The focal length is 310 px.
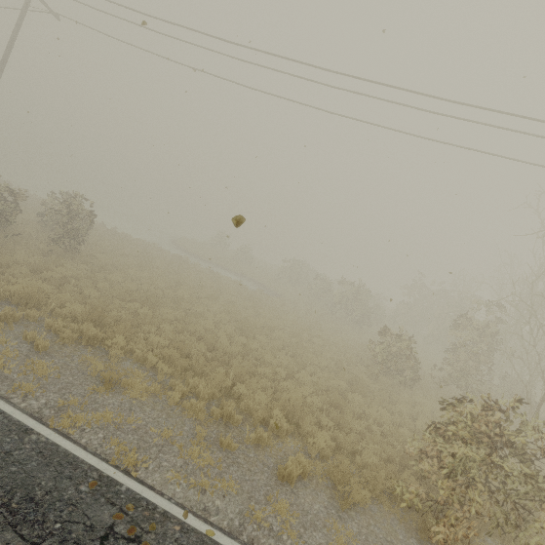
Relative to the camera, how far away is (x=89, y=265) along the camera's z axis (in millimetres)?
15726

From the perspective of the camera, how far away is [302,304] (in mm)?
25650

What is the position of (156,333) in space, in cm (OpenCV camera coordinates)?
(-415, 227, 1122)

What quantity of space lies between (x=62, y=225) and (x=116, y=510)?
49.9 ft

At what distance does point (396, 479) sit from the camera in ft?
23.0

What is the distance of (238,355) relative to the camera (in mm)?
11675

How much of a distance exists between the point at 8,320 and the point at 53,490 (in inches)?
241

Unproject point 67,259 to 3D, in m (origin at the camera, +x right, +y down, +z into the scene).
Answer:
(-9.99, -0.54, 15.55)

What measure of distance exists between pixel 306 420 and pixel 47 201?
66.0ft

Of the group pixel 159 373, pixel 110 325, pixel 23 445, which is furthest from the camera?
pixel 110 325

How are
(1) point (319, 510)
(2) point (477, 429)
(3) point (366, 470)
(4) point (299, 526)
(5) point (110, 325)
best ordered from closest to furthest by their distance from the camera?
(4) point (299, 526), (1) point (319, 510), (2) point (477, 429), (3) point (366, 470), (5) point (110, 325)

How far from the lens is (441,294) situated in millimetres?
30627

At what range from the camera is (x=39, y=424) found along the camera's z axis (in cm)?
560

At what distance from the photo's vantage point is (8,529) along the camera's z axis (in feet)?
12.5

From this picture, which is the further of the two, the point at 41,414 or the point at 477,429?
the point at 477,429

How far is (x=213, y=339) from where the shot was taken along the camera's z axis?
456 inches

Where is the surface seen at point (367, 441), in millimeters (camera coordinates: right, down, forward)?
(2852, 5097, 9039)

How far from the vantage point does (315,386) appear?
11.0 meters

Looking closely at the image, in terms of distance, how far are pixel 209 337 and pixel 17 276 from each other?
722 centimetres

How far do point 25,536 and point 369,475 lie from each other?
6256 mm

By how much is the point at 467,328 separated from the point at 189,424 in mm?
14055

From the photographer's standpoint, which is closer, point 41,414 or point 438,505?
point 41,414

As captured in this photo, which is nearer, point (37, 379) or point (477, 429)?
point (477, 429)
